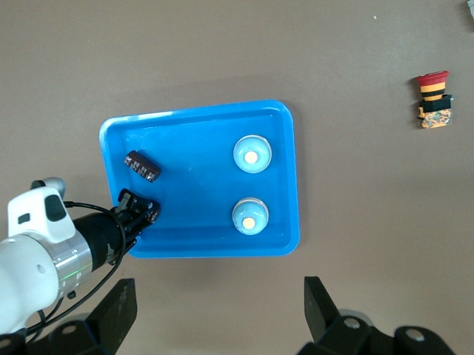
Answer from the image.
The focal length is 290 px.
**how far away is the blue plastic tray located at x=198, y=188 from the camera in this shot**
Around 520 millimetres

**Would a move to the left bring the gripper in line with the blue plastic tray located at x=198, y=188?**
Yes

